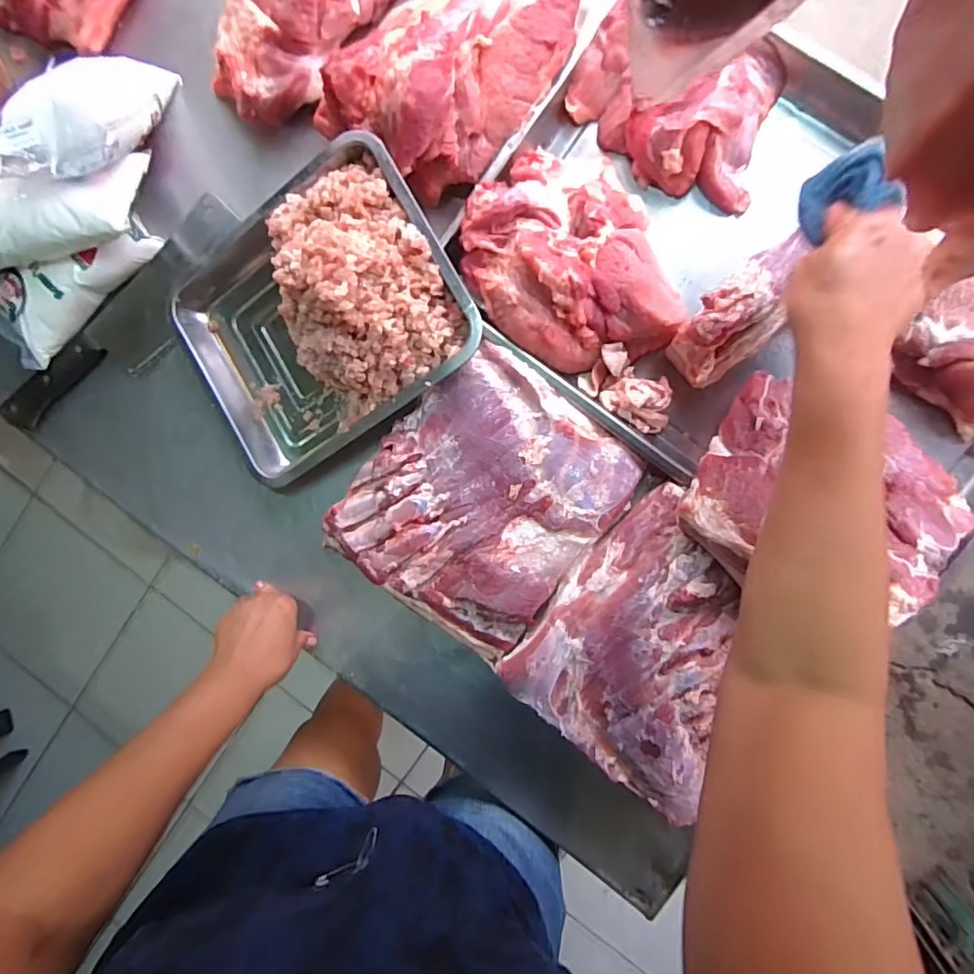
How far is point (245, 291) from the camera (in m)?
0.495
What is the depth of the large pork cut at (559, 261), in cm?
54.2
